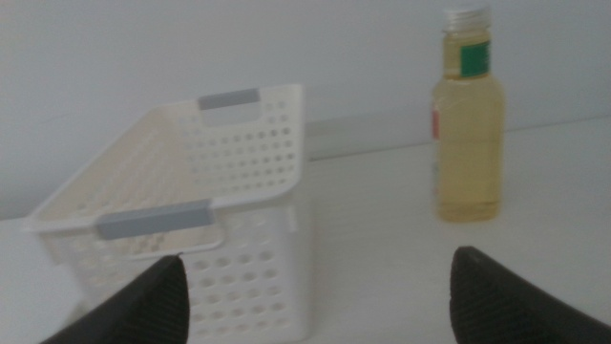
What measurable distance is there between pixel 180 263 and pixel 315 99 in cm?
50.6

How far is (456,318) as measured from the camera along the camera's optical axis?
0.379 ft

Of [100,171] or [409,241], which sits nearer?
[100,171]

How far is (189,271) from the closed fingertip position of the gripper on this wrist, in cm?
19.6

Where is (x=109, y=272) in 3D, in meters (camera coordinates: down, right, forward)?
(0.070, -0.136, 0.302)

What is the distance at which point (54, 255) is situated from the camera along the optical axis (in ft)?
0.947

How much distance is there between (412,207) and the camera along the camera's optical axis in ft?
1.588

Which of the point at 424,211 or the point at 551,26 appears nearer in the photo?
the point at 424,211

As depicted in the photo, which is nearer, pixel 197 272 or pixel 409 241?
pixel 197 272

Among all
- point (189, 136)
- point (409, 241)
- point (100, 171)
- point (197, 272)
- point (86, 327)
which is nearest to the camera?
point (86, 327)

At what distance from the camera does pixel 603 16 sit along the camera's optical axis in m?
0.554

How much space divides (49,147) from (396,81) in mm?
501

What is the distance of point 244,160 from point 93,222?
0.855 feet

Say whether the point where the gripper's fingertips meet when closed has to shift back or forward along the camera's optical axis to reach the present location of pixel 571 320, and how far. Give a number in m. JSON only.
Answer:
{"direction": "back", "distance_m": 0.040}

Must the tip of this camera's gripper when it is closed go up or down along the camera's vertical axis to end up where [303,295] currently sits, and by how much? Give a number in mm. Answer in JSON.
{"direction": "down", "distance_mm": 59}

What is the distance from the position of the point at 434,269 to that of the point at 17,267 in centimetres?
47.0

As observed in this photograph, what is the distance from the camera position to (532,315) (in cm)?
8.2

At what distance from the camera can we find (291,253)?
0.945 feet

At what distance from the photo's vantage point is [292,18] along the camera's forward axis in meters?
0.550

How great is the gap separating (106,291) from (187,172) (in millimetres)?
234

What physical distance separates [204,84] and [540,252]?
442 millimetres

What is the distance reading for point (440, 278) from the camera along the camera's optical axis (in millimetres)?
377

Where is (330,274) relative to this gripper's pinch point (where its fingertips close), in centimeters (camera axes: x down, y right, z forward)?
(6.4, 2.0, 28.3)

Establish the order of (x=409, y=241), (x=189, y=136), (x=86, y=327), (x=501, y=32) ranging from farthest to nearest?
(x=501, y=32) → (x=189, y=136) → (x=409, y=241) → (x=86, y=327)

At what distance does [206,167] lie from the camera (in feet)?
1.739

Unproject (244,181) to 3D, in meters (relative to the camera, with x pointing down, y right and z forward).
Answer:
(0.011, -0.075, 0.540)

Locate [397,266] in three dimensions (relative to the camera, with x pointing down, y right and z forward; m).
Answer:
(0.087, 0.085, 0.400)
